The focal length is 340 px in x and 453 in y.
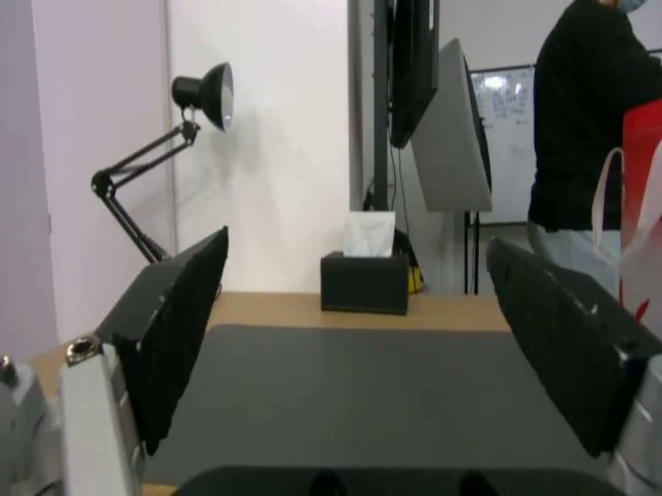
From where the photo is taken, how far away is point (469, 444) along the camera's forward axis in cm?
35.0

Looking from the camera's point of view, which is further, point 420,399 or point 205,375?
point 205,375

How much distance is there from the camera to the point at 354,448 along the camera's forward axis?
0.347 m

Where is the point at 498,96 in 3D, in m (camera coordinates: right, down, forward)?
(1.308, -0.894, 2.574)

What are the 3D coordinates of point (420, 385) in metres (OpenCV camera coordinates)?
(0.127, 0.141, 0.462)

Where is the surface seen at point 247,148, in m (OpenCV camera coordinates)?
(-0.237, -0.221, 0.973)

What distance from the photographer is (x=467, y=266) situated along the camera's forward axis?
295.7 cm

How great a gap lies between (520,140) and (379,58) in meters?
2.059

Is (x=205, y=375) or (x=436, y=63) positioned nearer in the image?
(x=205, y=375)

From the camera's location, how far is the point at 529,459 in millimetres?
327

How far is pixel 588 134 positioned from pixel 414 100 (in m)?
0.730

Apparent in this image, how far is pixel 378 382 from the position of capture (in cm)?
47.1

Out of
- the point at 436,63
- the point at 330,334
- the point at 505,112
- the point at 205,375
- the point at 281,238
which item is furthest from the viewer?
the point at 505,112

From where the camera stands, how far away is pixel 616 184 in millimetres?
1121

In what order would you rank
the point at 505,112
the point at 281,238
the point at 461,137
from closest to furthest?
1. the point at 281,238
2. the point at 461,137
3. the point at 505,112

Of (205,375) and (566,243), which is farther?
(566,243)

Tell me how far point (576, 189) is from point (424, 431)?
1.171 m

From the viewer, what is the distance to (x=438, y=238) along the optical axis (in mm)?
3208

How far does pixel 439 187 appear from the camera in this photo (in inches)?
84.28

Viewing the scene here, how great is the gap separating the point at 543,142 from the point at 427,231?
1927mm

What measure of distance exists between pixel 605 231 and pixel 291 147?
109.9 centimetres

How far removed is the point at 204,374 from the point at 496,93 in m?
2.756

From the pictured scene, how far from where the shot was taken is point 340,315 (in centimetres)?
75.5
